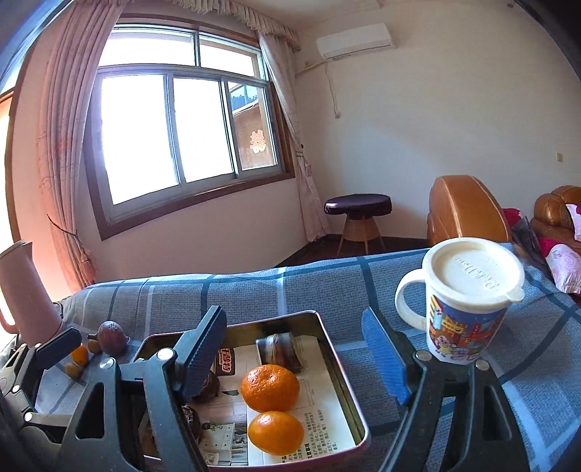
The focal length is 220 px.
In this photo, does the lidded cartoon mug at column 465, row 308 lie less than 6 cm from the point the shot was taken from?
No.
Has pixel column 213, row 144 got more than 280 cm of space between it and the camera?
No.
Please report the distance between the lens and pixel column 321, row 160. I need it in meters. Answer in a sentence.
From the viewpoint of this photo, pixel column 321, row 160 is 2.315 m away.
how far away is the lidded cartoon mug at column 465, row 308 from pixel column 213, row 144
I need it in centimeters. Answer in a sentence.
In the real scene, pixel column 213, row 144 and the lidded cartoon mug at column 465, row 308 are separated by 179.6 cm, point to point.
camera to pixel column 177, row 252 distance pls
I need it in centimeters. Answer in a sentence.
The distance from the camera to pixel column 177, row 252 is 125.7 cm.
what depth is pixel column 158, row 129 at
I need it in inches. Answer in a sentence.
Seen from the camera, pixel column 158, row 129 lies at a depth of 43.8 in.
